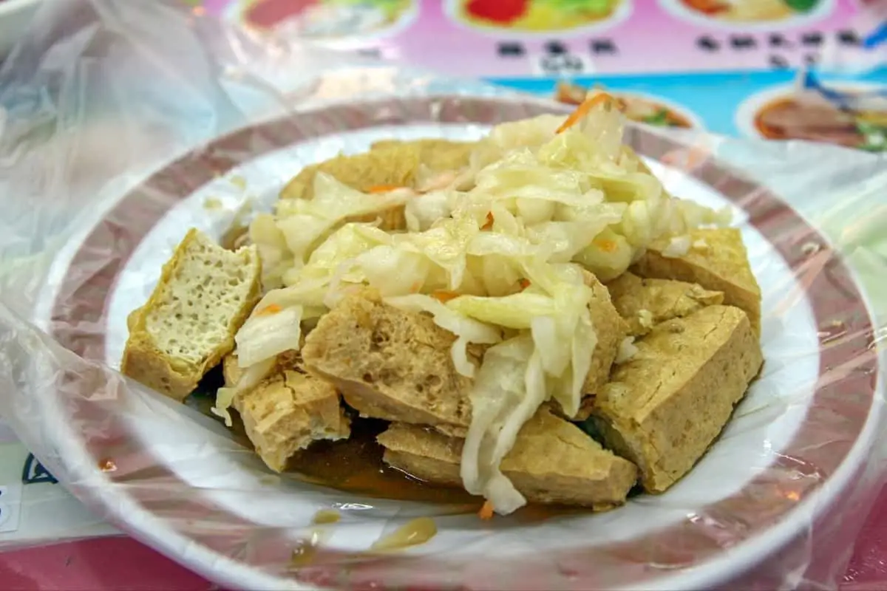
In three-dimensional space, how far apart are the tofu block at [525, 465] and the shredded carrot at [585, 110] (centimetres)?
9.9 cm

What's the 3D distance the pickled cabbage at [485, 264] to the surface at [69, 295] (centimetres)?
10.3 cm

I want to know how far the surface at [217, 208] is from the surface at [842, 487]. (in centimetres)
17.1 cm

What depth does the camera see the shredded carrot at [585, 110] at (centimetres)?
29.9 cm

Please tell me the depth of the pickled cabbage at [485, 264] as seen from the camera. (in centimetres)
25.5 cm

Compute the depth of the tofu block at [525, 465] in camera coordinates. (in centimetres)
24.4 cm

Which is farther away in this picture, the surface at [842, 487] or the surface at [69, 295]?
The surface at [69, 295]

